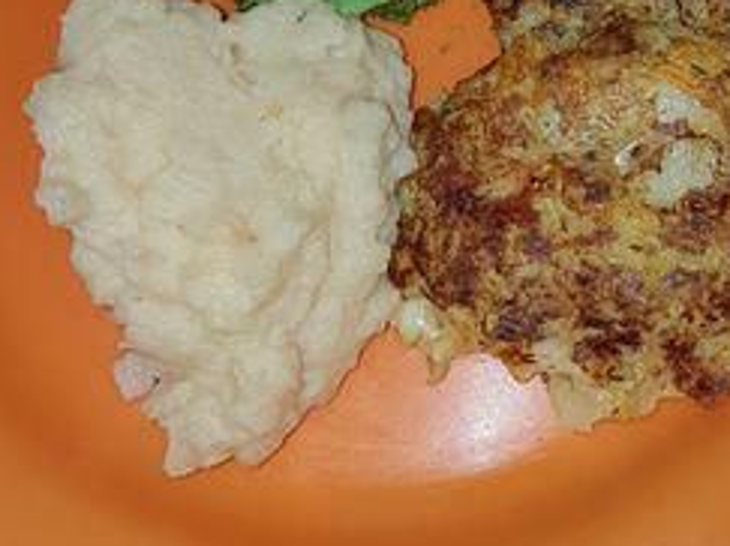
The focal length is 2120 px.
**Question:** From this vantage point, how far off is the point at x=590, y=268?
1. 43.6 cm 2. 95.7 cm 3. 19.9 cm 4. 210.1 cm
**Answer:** 1.

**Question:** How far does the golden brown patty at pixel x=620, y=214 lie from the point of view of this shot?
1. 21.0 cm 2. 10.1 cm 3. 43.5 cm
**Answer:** 3.

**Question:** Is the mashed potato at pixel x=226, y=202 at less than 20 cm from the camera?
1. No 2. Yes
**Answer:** 1.

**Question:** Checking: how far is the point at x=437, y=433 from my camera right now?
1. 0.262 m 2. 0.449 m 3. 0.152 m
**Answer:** 2.

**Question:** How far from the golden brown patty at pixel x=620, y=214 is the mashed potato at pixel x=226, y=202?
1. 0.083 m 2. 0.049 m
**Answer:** 1.

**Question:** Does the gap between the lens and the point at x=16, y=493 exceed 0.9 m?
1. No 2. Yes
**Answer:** 1.

